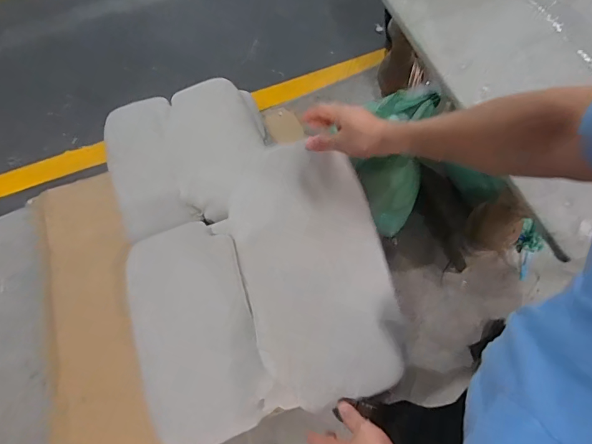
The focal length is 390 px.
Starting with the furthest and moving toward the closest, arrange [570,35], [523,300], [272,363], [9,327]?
[9,327], [523,300], [570,35], [272,363]

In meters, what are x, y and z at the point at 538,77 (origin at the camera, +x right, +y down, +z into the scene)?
(0.501, -0.300, 0.785)

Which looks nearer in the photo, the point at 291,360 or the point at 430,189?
the point at 291,360

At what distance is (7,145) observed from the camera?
184.5 cm

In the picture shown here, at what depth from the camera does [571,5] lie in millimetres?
781

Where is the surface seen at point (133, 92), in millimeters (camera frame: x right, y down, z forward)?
(-744, -597, 1812)

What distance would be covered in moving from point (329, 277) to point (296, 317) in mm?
85

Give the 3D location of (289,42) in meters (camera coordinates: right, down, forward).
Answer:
(-0.036, -0.995, 2.144)

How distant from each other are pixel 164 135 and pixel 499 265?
120.2 cm

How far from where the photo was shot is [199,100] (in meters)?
1.117

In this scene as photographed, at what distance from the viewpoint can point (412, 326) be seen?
132.1 centimetres

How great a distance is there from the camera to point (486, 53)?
0.796 meters

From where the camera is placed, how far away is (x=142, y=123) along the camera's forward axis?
1.161 meters

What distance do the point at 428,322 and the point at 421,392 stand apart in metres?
0.221

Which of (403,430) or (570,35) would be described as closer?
(570,35)

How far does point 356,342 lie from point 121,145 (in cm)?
89.6

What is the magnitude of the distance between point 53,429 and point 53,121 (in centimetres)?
125.9

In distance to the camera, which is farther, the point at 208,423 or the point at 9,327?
the point at 9,327

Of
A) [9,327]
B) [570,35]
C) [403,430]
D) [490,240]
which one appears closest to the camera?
[570,35]

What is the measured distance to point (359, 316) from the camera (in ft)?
2.122

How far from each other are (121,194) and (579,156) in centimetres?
105.4

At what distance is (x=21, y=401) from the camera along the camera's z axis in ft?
4.539

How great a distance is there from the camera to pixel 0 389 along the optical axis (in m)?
1.395
